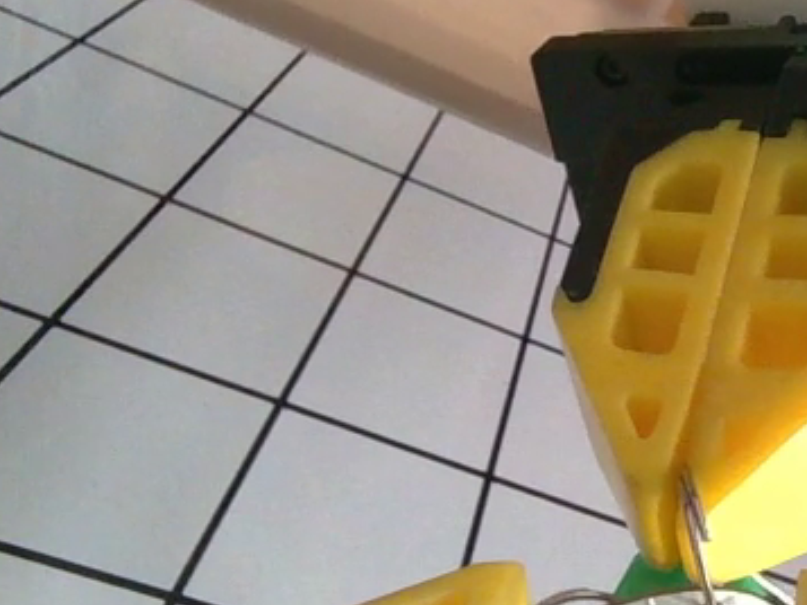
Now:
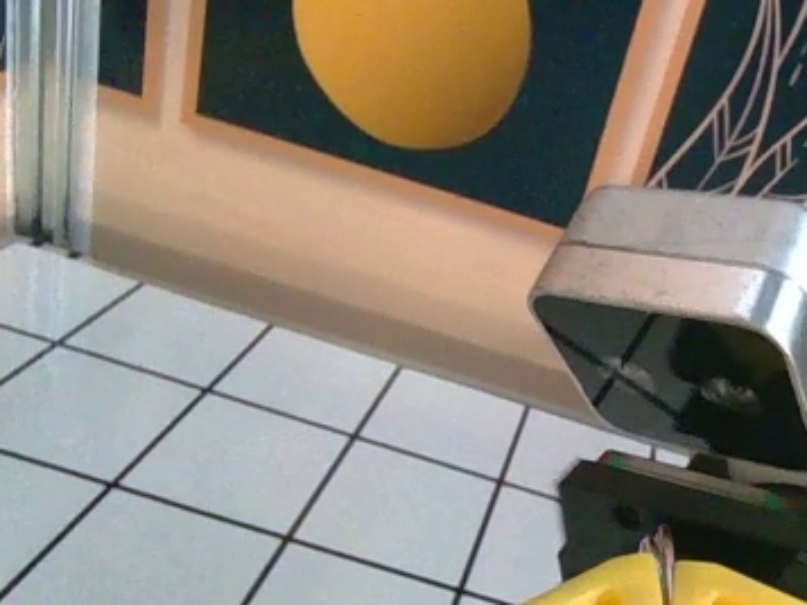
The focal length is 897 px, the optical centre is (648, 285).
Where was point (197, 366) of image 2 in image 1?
[231, 84]
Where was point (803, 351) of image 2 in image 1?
moved
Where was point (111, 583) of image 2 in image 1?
[180, 294]
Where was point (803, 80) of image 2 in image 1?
out of view
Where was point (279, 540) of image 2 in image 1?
[341, 270]
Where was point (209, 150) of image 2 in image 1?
out of view
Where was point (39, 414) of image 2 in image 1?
[72, 113]
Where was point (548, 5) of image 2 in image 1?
out of view
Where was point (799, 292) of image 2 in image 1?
out of view
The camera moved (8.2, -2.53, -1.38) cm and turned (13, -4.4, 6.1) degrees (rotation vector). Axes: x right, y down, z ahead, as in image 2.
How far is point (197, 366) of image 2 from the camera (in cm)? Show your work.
Match in image 1: (231, 84)
Lens distortion: small
With the camera's turn undone = (231, 84) rotated by (-13, 4.4, -6.1) degrees = (312, 333)
Shift in x = 312 − 197 = 115 px
Pixels from centre = 312 − 648 = -336 px
Depth = (focal length × move right − pixels from centre × move ahead) ÷ shift = (897 × 8.2 − (-336) × (-1.38)) ÷ 115 = (7355.4 − 463.68) ÷ 115 = 6891.72 ÷ 115 = 59.9 cm
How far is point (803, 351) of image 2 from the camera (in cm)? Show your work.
Match in image 1: it moved, so can't triangulate
Estimated depth ≈ 13.0 cm
